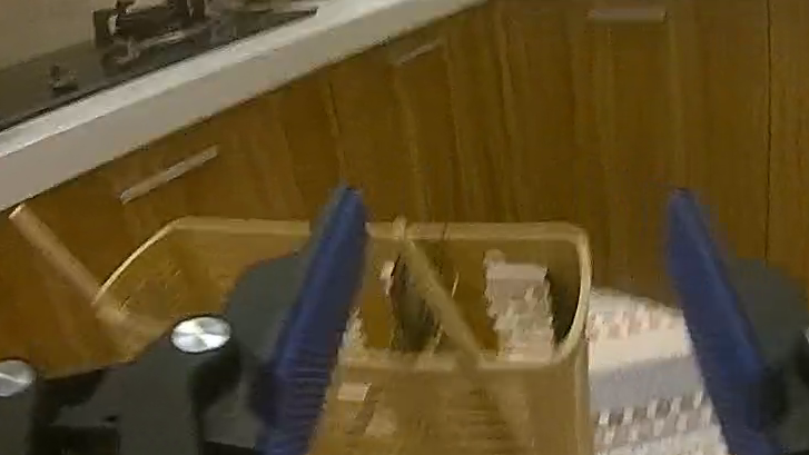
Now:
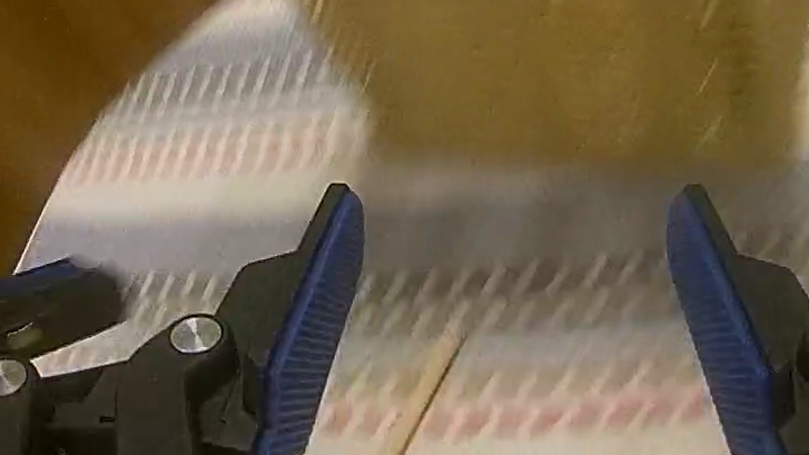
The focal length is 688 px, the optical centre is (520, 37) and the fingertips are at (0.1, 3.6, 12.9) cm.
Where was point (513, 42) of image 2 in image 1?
out of view
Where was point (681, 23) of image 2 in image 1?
out of view
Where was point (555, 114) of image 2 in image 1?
out of view
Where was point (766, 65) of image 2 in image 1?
out of view
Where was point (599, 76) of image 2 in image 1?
out of view
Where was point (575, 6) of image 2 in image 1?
[373, 450]
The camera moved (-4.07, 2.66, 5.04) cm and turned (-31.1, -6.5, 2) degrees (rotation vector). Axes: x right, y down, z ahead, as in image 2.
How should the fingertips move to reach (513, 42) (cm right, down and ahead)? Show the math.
Match in image 1: out of view, so can't triangulate
Estimated depth ≈ 22.6 cm
Right of the camera = (x − centre x) × depth ÷ focal length = (513 − 520) × 22.6 ÷ 688 = -0.2 cm
Down from the camera = (y − centre y) × depth ÷ focal length = (42 − 37) × 22.6 ÷ 688 = 0.2 cm
From the fingertips = (right, down, depth) − fingertips = (-0.2, 0.2, 22.6) − (0.1, 3.6, 12.9) = (-0.3, -3.4, 9.7) cm
If I closed now, would that point be between the fingertips? no
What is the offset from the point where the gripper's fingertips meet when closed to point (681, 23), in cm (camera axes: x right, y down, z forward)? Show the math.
Match in image 1: out of view, so can't triangulate
Estimated depth ≈ 20.2 cm
Right of the camera = (x − centre x) × depth ÷ focal length = (681 − 520) × 20.2 ÷ 688 = 4.7 cm
Down from the camera = (y − centre y) × depth ÷ focal length = (23 − 37) × 20.2 ÷ 688 = -0.4 cm
From the fingertips = (right, down, depth) − fingertips = (4.7, -0.4, 20.2) − (0.1, 3.6, 12.9) = (4.6, -4.0, 7.3) cm
If I closed now, would that point be between the fingertips? no
